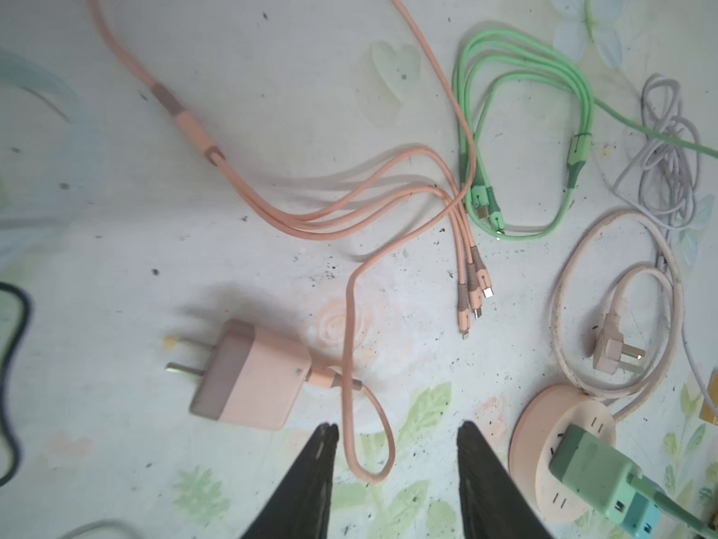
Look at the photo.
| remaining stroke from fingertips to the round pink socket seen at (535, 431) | 0.11 meters |
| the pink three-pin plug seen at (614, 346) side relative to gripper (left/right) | Right |
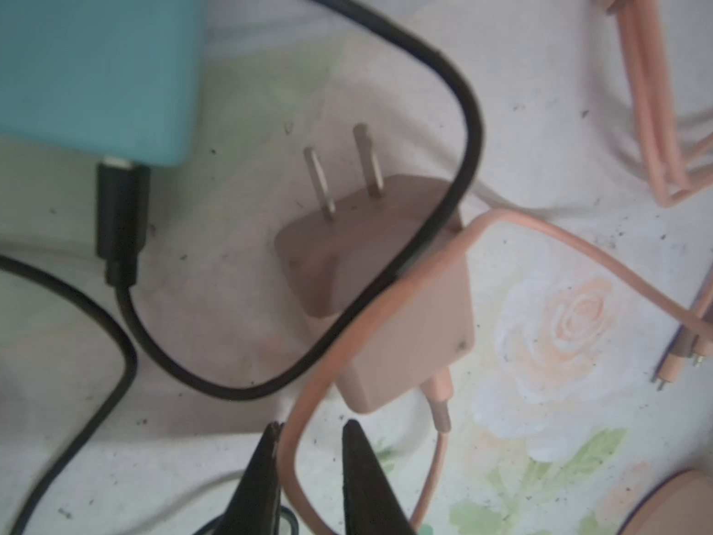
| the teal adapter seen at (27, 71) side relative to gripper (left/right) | Left |
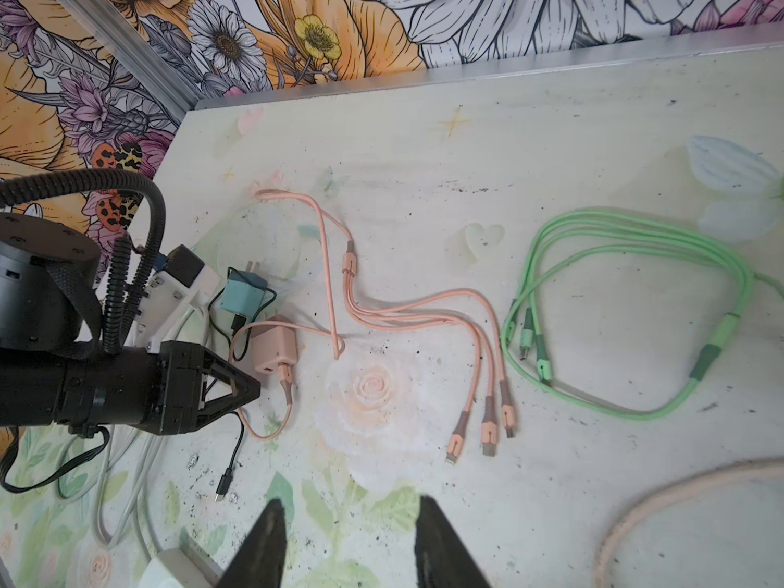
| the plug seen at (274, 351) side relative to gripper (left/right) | Left |
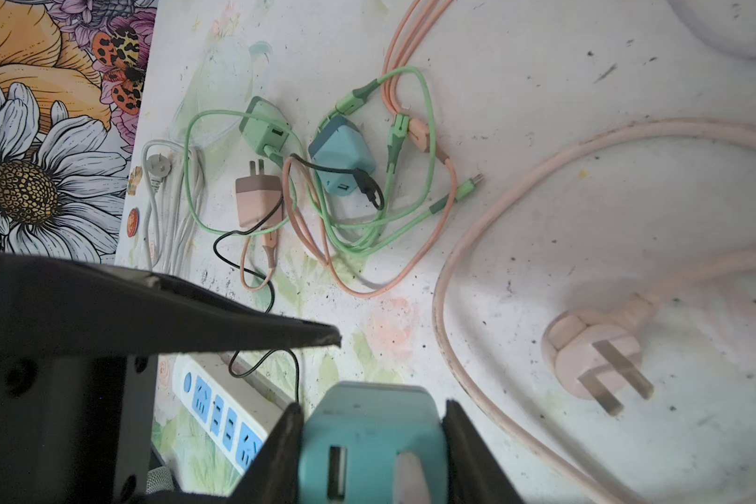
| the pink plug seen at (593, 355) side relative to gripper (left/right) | Right |
